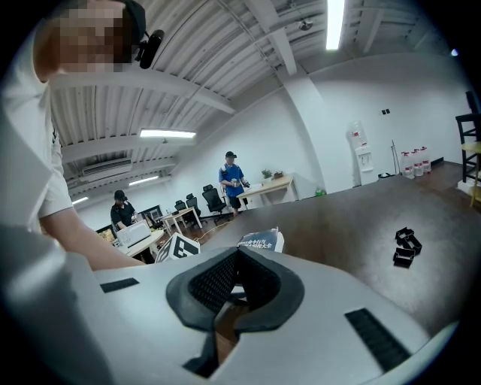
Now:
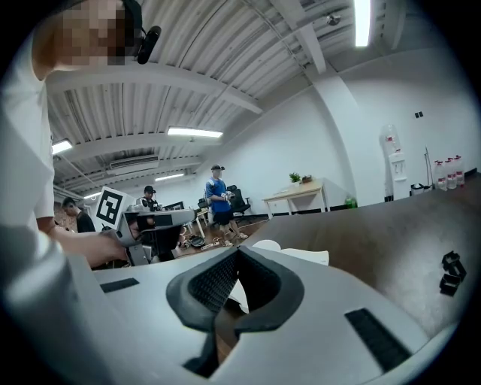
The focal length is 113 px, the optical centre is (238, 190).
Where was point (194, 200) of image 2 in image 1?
[170, 203]
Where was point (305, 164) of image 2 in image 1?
[275, 160]
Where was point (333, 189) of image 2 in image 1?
[303, 182]
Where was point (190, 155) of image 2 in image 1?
[164, 156]
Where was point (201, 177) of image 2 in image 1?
[176, 178]
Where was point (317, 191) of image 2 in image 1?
[287, 185]
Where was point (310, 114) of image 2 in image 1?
[279, 114]
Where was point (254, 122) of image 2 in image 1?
[227, 122]
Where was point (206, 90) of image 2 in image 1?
[179, 91]
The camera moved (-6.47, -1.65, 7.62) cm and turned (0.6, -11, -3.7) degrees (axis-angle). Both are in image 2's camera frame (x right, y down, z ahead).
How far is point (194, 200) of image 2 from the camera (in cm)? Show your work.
Match in image 1: (170, 203)
Lens distortion: too large to triangulate
Depth by eye ≈ 557.2 cm
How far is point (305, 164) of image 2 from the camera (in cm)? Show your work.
Match in image 1: (275, 160)
Lens distortion: too large to triangulate
Depth by eye ≈ 221.2 cm
